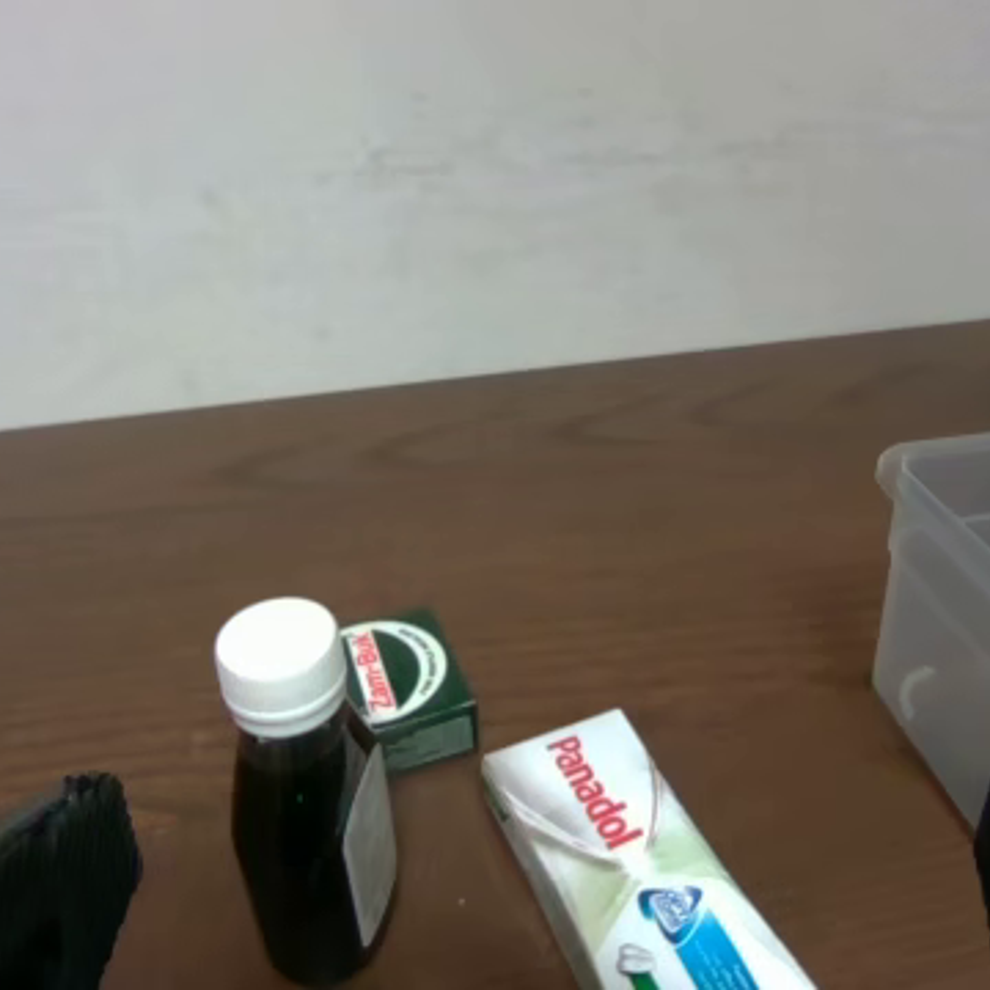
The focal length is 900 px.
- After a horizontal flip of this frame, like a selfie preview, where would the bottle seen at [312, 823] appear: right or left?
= right
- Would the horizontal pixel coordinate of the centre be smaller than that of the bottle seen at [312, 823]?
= no
